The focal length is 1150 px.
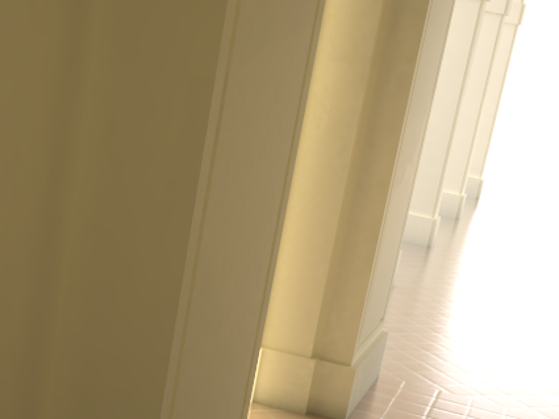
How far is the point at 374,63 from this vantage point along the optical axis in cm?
838

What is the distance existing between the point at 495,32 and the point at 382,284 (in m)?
12.4

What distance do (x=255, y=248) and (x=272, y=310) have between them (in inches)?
145

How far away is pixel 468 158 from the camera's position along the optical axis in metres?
21.1

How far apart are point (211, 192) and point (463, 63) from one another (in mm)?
13394

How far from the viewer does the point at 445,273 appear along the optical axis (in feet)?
51.0

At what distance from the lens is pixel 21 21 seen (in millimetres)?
3571

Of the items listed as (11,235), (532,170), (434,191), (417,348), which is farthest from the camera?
(532,170)

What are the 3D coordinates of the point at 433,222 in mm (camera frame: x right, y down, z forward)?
(2302, 215, 17473)

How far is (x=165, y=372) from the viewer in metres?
4.16

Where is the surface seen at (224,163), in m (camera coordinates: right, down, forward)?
(-0.20, -0.16, 4.30)

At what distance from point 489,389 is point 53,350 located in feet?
22.1

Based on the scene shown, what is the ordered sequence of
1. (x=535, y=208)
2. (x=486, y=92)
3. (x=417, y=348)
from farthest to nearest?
(x=535, y=208)
(x=486, y=92)
(x=417, y=348)

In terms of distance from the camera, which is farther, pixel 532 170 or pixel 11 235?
pixel 532 170

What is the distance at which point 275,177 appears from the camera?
5.10m

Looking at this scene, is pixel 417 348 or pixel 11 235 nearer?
pixel 11 235

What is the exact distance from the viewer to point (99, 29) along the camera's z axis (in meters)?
4.09

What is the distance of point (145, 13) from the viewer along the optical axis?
4037mm

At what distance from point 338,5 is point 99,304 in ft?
15.0

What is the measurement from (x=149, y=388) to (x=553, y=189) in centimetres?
2703

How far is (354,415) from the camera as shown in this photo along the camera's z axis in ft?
29.0

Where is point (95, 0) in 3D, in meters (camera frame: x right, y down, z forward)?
(-0.62, -0.69, 4.05)

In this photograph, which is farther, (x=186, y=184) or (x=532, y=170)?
(x=532, y=170)
